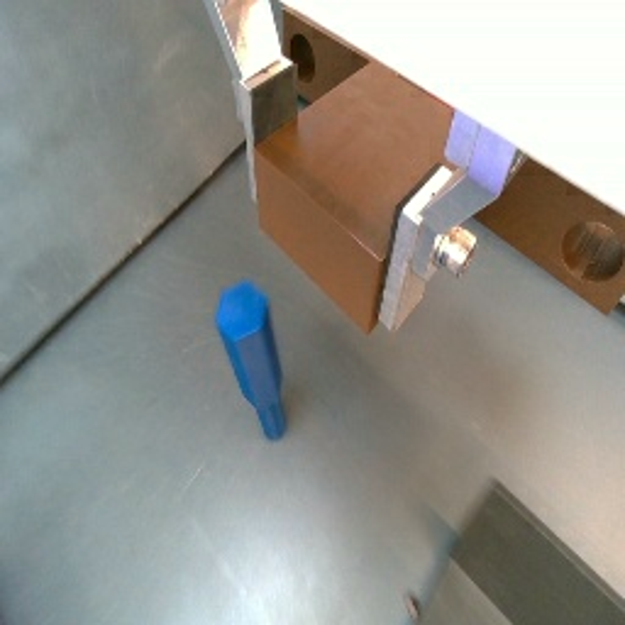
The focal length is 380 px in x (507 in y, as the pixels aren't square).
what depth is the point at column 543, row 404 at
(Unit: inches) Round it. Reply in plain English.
Relative to the camera, the point at column 543, row 404 sits at a depth of 9 inches.
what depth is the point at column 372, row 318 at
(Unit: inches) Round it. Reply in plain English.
Relative to the camera, the point at column 372, row 318 sits at a depth of 5 inches.
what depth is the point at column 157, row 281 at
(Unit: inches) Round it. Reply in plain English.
Relative to the camera, the point at column 157, row 281 sits at a depth of 12 inches.
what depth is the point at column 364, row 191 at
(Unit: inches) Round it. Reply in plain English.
Relative to the camera, the point at column 364, row 191 sits at a depth of 5 inches.
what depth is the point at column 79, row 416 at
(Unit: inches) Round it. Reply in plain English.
Relative to the camera, the point at column 79, row 416 sits at a depth of 10 inches.
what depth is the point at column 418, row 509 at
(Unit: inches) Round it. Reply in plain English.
Relative to the camera, the point at column 418, row 509 sits at a depth of 8 inches.
